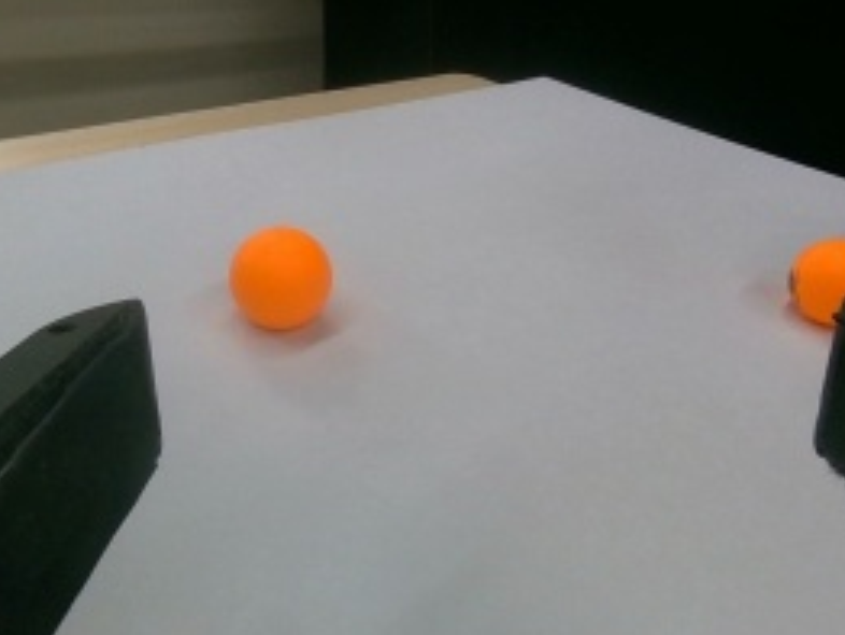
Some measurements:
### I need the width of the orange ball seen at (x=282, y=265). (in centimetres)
About 3.8 cm

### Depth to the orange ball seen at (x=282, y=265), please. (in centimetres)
About 26.3 cm

